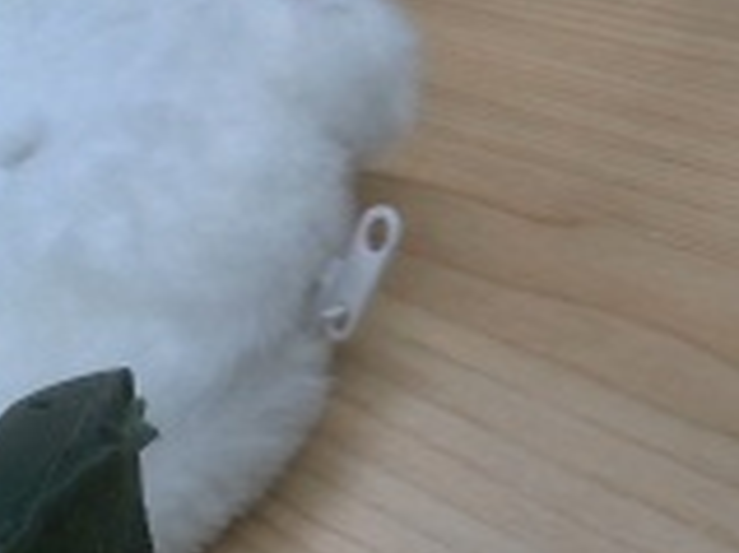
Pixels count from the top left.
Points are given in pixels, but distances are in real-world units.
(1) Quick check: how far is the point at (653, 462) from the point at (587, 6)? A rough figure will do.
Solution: 4 inches or so.
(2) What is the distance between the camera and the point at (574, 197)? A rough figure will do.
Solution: The depth is 7 inches.
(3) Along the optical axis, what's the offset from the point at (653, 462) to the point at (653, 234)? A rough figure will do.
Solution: 1 inch farther.
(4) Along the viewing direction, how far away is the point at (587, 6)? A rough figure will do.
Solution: Roughly 8 inches.
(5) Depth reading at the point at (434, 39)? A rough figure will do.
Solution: Roughly 8 inches from the viewpoint.
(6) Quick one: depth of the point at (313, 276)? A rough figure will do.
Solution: 6 inches or so.
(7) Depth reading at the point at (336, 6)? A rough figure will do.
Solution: Approximately 7 inches.
